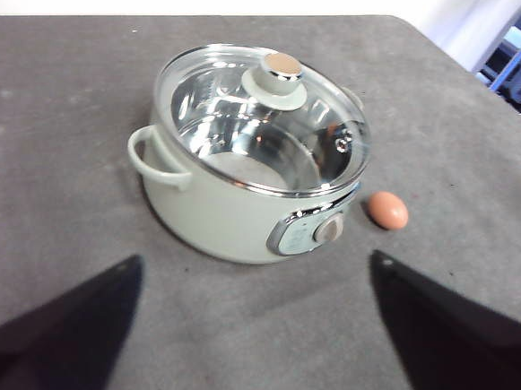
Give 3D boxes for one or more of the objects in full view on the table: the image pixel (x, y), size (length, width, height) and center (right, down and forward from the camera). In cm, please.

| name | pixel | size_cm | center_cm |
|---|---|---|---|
| white electric cooking pot | [247, 154] | [23.4, 23.2, 19.2] | [-0.4, -5.9, 45.8] |

